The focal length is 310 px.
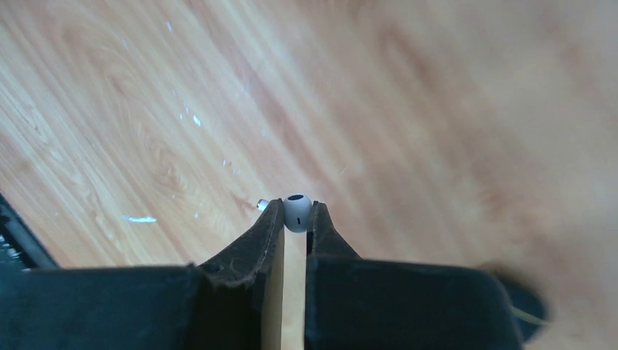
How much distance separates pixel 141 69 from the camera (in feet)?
0.790

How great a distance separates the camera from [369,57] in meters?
0.210

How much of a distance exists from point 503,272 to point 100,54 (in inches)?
13.80

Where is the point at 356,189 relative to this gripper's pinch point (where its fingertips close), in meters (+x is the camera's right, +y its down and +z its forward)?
(0.044, -0.005, 0.085)

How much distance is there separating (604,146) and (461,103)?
0.093m

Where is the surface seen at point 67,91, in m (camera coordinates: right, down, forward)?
(-0.198, -0.068, 0.257)

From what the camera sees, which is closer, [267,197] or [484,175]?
[484,175]

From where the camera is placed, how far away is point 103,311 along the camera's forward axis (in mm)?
31

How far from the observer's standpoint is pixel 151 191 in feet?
0.872

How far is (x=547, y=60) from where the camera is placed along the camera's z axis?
0.632 feet

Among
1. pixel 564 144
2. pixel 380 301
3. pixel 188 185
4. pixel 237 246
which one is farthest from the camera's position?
pixel 188 185

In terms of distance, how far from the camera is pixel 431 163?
220 millimetres

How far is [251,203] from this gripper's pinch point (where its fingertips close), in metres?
0.110

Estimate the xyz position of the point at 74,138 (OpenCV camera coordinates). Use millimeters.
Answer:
(-199, -30, 266)

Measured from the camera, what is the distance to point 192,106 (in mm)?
241

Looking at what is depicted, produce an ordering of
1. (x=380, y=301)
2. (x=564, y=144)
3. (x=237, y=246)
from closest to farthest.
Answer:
(x=380, y=301), (x=237, y=246), (x=564, y=144)

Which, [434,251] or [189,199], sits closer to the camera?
[434,251]

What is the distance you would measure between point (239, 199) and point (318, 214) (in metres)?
0.145

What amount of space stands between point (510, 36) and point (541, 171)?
9.1 centimetres

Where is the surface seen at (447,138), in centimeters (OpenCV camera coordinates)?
(9.7, -2.4, 21.4)

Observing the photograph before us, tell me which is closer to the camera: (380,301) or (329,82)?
(380,301)

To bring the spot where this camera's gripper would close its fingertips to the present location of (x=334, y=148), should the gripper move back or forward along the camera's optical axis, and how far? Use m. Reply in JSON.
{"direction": "forward", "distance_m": 0.080}

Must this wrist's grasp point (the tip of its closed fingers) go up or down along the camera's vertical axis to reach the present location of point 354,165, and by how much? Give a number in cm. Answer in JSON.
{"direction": "up", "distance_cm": 2.4}

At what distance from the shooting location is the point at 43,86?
260 mm

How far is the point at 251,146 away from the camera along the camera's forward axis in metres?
0.240

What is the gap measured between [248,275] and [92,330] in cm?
3.7

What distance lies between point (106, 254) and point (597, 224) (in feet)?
1.297
